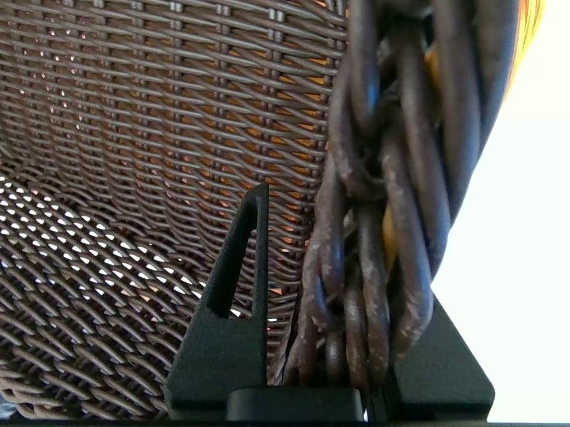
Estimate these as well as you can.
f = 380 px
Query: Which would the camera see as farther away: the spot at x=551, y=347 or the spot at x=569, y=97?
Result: the spot at x=551, y=347
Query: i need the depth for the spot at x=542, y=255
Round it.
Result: 0.27 m
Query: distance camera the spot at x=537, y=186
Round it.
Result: 0.26 m
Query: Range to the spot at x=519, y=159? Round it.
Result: 0.26 m
